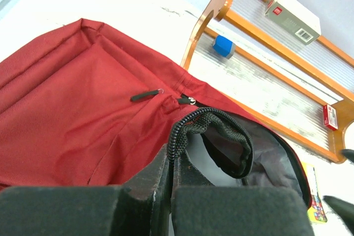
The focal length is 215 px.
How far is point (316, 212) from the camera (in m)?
0.478
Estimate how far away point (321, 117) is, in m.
0.638
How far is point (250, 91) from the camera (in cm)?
54.4
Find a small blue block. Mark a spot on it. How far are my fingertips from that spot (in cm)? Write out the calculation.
Where the fingertips would meet: at (173, 148), depth: about 14.9 cm
Small blue block: at (224, 46), depth: about 51.7 cm
Forward = object depth - fingertip depth = 51.7 - 14.9 = 36.8 cm
Right of the fingertips: about 10.3 cm
Down from the fingertips: about -20.1 cm
Distance = sqrt(forward^2 + right^2 + down^2) = sqrt(36.8^2 + 10.3^2 + (-20.1)^2) = 43.2 cm
